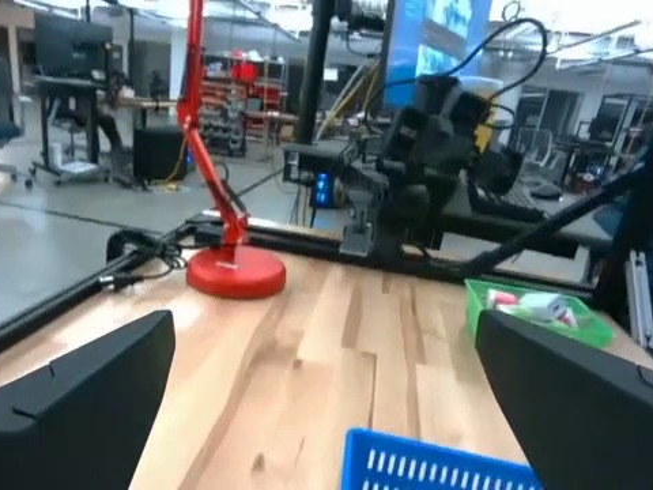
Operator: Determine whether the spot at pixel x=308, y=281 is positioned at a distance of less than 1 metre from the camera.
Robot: yes
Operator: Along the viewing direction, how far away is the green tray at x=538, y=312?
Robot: about 55.0 centimetres
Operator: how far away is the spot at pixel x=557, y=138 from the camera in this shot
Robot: about 420.7 centimetres
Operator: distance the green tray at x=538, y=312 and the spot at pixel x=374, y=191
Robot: about 32.1 centimetres
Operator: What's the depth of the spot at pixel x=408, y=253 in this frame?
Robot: about 81.9 centimetres
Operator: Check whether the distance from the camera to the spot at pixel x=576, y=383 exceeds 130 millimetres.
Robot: no
